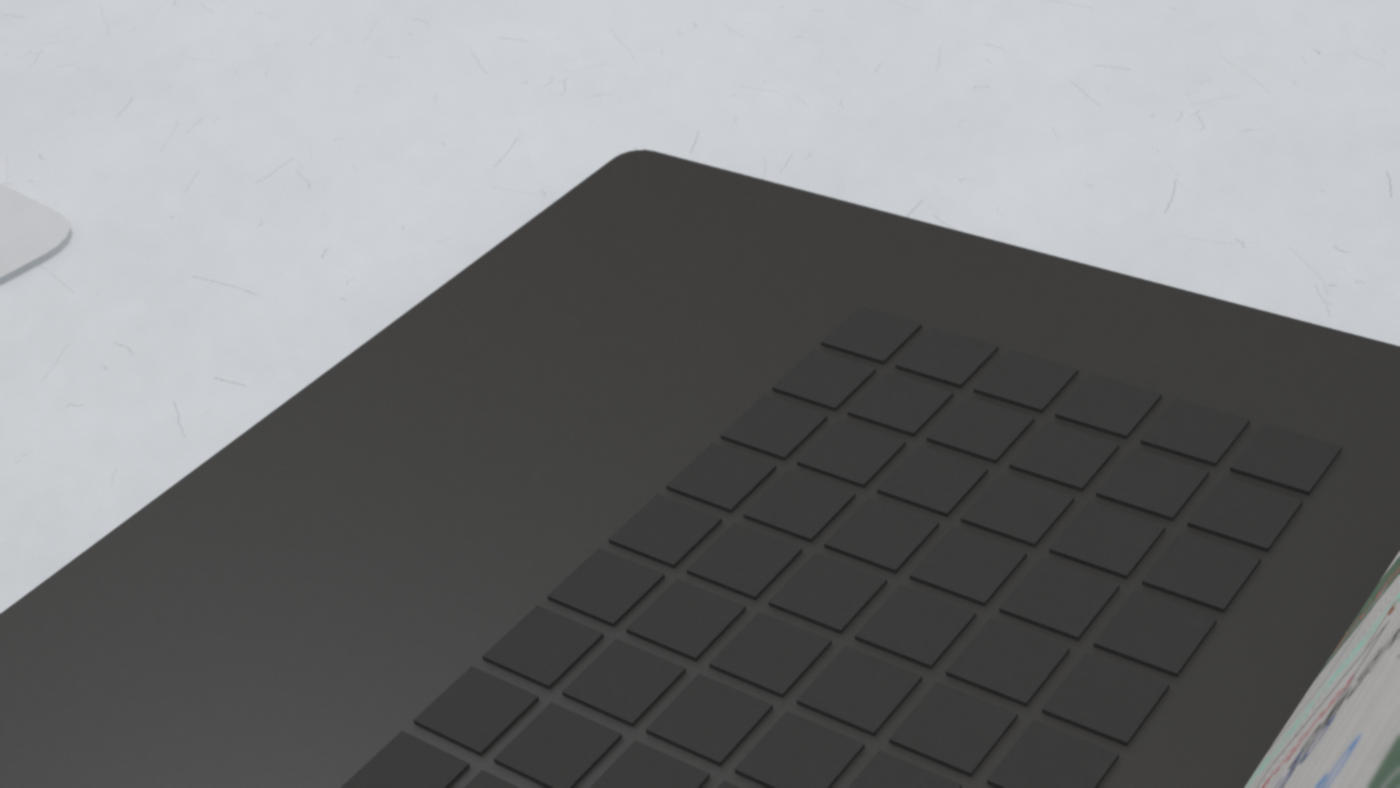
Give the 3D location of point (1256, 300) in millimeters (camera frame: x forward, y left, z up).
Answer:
(471, -126, 21)

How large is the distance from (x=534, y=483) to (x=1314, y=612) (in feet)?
0.508

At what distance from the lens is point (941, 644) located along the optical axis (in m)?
0.372

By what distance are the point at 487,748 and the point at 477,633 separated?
3.1cm

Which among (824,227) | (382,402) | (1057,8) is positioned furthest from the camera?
(1057,8)

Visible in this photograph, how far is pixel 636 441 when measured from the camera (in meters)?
0.433

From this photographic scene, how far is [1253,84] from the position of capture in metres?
0.553

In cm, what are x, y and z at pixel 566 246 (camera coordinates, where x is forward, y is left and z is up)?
(50.0, 3.2, 3.5)

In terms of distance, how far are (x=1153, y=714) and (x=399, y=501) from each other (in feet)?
0.523

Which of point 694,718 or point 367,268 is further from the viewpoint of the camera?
point 367,268

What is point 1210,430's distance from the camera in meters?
0.414

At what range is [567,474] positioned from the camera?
0.427 m

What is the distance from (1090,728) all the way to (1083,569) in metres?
0.042

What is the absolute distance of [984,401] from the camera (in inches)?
16.98

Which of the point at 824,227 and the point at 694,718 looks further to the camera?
the point at 824,227

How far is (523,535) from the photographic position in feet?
1.352

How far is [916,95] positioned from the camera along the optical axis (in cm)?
56.8

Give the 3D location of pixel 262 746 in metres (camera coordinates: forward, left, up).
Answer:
(0.371, 0.078, -0.063)

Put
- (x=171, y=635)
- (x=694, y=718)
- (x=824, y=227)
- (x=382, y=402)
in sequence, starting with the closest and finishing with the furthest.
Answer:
1. (x=694, y=718)
2. (x=171, y=635)
3. (x=382, y=402)
4. (x=824, y=227)

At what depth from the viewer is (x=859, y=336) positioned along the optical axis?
454 mm

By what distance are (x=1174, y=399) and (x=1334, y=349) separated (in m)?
0.038

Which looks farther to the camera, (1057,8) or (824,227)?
(1057,8)

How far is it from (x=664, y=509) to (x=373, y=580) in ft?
0.192
